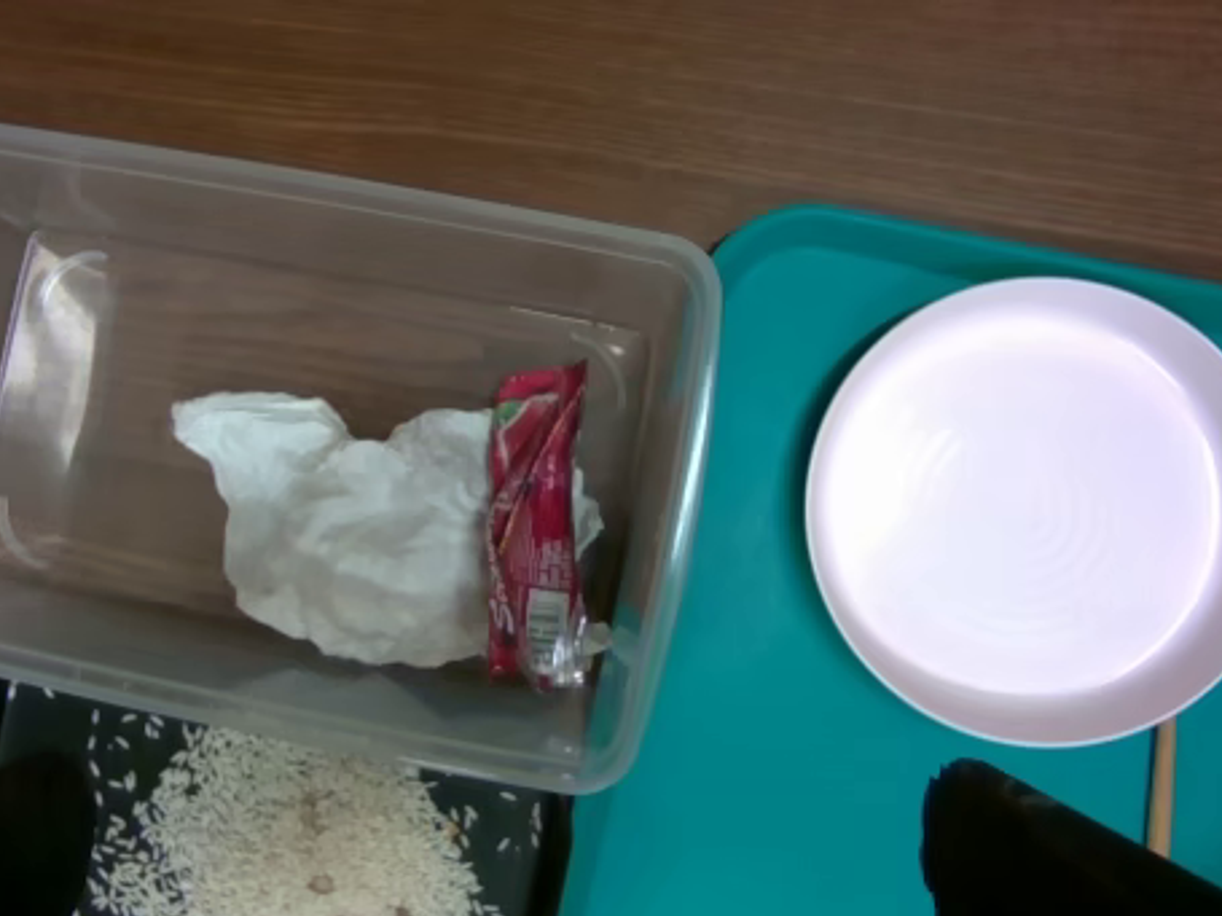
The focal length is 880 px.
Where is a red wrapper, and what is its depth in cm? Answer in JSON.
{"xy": [538, 404], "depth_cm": 36.1}
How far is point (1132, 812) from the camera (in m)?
0.36
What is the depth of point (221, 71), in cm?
39.9
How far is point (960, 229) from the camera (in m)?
0.37
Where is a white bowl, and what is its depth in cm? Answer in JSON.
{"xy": [1051, 500], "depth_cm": 36.3}
